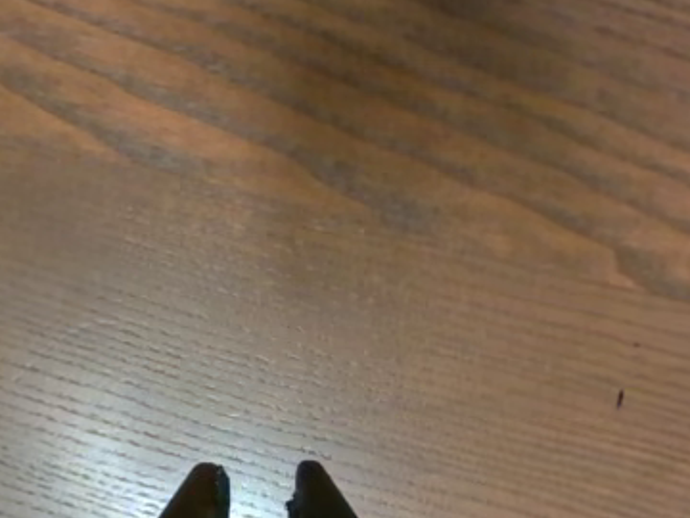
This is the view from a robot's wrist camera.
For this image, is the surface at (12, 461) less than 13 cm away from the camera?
No.
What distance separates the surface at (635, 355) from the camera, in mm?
220 mm.
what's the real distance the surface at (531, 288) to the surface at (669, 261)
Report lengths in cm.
4.5 cm.
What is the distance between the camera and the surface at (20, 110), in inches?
7.5 in.
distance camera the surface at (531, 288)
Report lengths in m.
0.215 m.
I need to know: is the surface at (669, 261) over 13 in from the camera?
No.
